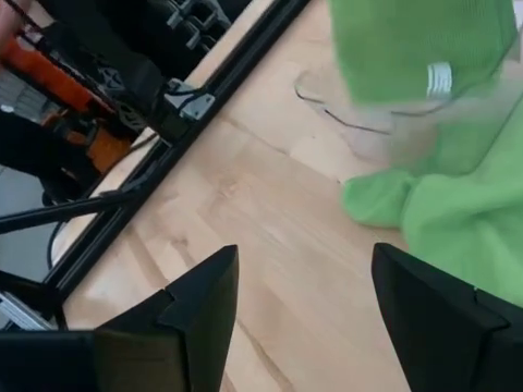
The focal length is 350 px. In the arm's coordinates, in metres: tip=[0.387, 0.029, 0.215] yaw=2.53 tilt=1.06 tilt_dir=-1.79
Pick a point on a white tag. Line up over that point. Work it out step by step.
White tag: at (439, 70)
Spot straight below the gripper: (454, 360)
Error right in the picture ≈ 0.060 m (measured in the arm's xy plane; from this camera angle, the point appears left of the landing spot)
Error up in the picture ≈ 0.198 m
Picture right, in the arm's axes = (cos(yaw), sin(yaw)) = (cos(2.53), sin(2.53)) = (-0.819, 0.574)
Picture up, in the arm's axes = (-sin(yaw), cos(yaw)) = (-0.574, -0.819)
Move = error right × picture right + error up × picture up = 0.060 × (-0.819, 0.574) + 0.198 × (-0.574, -0.819) = (-0.163, -0.128) m
Goal = tip + move = (0.387, 0.029) + (-0.163, -0.128) = (0.224, -0.099) m
Distance to move = √((-0.163)² + (-0.128)²) = 0.207 m
Lined up before moving (within 0.02 m)? 0.207 ≥ 0.02, so no
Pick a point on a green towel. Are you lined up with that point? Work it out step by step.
Green towel: at (398, 36)
Spot straight below the gripper: (454, 360)
Error right in the picture ≈ 0.040 m (measured in the arm's xy plane; from this camera angle, the point appears left of the landing spot)
Error up in the picture ≈ 0.226 m
Picture right, in the arm's axes = (cos(yaw), sin(yaw)) = (cos(2.53), sin(2.53)) = (-0.819, 0.574)
Picture up, in the arm's axes = (-sin(yaw), cos(yaw)) = (-0.574, -0.819)
Move = error right × picture right + error up × picture up = 0.040 × (-0.819, 0.574) + 0.226 × (-0.574, -0.819) = (-0.162, -0.162) m
Goal = tip + move = (0.387, 0.029) + (-0.162, -0.162) = (0.225, -0.133) m
Distance to move = √((-0.162)² + (-0.162)²) = 0.229 m
Lined up (within 0.02 m)? 0.229 ≥ 0.02, so no
